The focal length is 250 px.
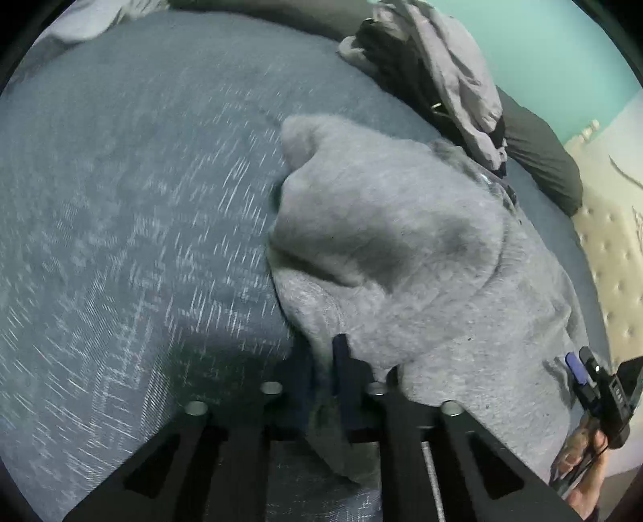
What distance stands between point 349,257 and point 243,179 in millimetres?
89

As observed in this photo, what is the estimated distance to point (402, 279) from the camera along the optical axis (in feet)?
0.438

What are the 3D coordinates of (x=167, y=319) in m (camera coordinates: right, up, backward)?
(-0.077, -0.023, -0.103)

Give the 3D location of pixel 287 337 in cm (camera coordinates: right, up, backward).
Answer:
(-1.9, -3.4, -12.4)

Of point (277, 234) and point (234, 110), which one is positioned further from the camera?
point (234, 110)

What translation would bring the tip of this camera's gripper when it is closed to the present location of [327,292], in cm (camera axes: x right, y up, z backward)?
(0.3, 2.4, -0.1)

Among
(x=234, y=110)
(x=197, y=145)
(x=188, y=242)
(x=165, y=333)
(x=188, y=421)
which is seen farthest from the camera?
(x=234, y=110)

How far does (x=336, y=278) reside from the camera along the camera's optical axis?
0.441 ft

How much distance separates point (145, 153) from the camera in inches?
5.09

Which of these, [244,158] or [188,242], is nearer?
[188,242]

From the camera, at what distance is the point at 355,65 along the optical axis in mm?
375

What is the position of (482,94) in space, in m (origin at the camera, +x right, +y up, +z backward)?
(0.306, 0.345, -0.307)

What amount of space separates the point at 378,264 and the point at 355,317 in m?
0.031

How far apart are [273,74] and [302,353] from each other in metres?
0.336

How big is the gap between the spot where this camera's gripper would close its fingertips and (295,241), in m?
0.054

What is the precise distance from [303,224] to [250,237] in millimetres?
33

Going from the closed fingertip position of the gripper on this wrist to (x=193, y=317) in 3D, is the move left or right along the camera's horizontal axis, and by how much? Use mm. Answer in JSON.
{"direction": "left", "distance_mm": 64}

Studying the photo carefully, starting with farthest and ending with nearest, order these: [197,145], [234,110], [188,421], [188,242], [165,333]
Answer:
[234,110] > [197,145] > [188,242] > [165,333] > [188,421]

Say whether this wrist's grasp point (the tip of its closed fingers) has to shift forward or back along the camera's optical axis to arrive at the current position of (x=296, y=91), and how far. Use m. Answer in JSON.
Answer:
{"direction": "forward", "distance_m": 0.106}

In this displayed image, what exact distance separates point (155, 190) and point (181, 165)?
2.7cm

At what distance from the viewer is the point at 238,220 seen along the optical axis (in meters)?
0.139

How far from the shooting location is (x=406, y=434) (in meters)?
0.054

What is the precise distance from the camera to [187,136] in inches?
5.89

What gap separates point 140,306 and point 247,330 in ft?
0.191

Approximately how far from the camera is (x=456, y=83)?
31.1 centimetres

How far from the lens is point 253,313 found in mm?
123

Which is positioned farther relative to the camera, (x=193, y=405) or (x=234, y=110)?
(x=234, y=110)
